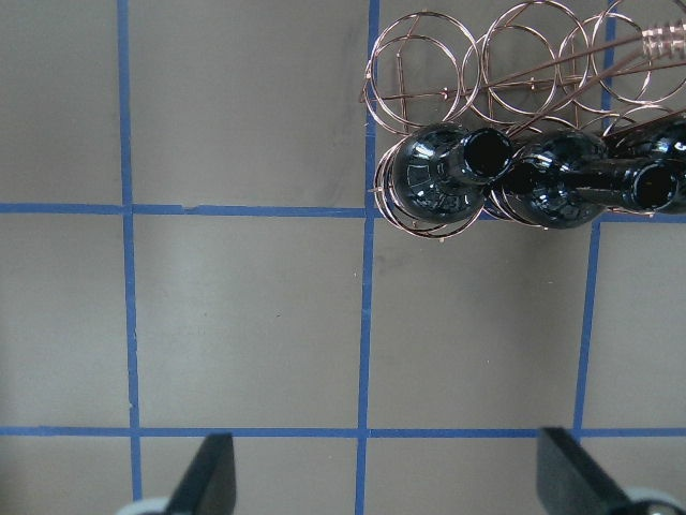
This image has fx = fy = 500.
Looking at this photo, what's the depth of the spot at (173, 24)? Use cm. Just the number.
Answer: 47.8
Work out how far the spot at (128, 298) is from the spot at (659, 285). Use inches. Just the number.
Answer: 22.1
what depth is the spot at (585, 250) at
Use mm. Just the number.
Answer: 521
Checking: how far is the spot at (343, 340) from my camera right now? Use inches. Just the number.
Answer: 20.7
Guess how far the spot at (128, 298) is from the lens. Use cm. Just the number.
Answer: 51.3
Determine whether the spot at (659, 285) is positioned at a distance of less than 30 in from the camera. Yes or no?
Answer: Yes.
